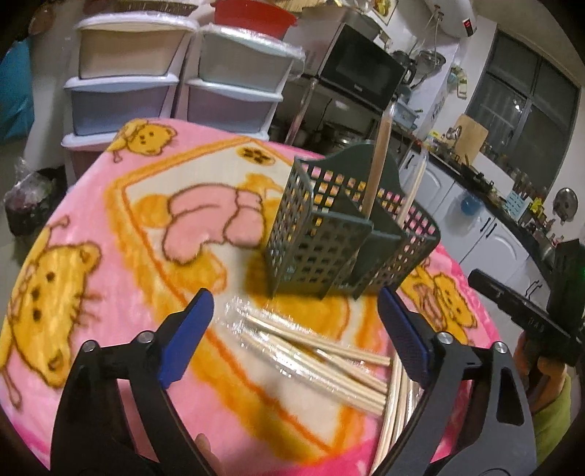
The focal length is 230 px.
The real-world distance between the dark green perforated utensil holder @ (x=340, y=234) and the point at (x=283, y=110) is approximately 111 cm.
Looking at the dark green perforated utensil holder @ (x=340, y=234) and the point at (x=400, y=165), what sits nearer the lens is the dark green perforated utensil holder @ (x=340, y=234).
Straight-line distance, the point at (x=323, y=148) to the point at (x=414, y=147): 88 cm.
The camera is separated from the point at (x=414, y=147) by 144 cm.
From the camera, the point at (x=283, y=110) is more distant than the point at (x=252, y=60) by 58 cm.
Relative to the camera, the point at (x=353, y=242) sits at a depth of 20 cm.
